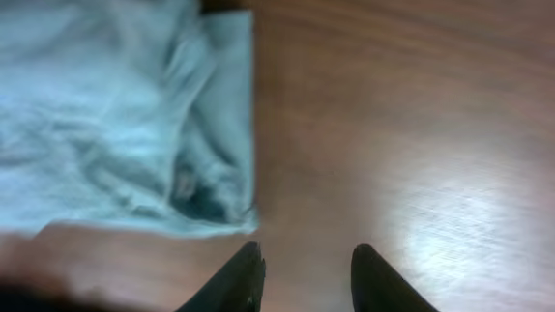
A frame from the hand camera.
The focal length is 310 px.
<question>I need to line up with the fabric near (128, 146). How far sideways, in centimetres?</question>
<answer>left: 13 cm</answer>
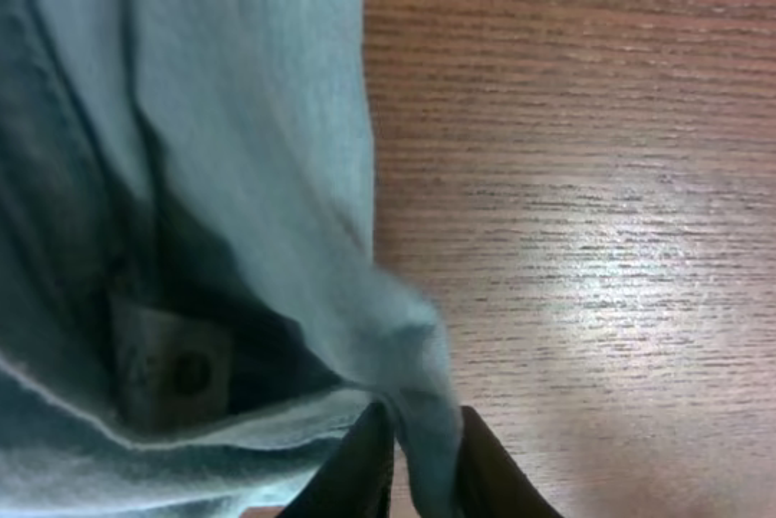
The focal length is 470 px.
<question>I need to line up with the fabric near (168, 174). How far sideways, in centimetres?</question>
<answer>left: 5 cm</answer>
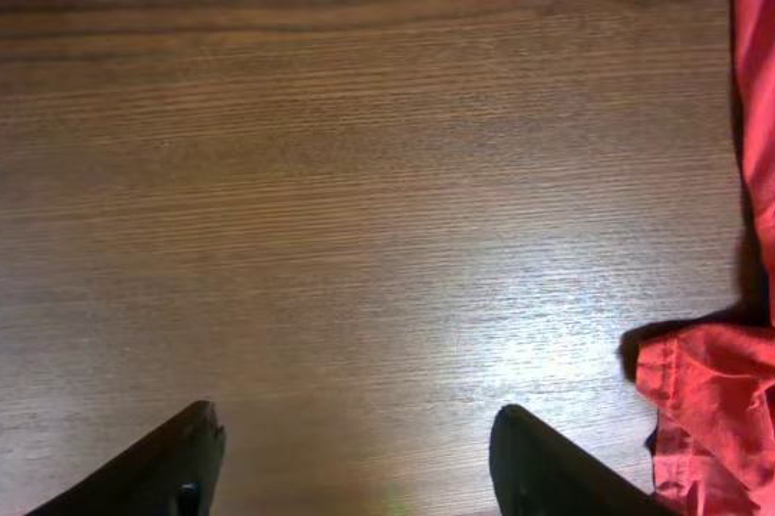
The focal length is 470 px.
<question>I need to line up with the fabric near (726, 377). How far sideways, in centimetres?</question>
<answer>right: 19 cm</answer>
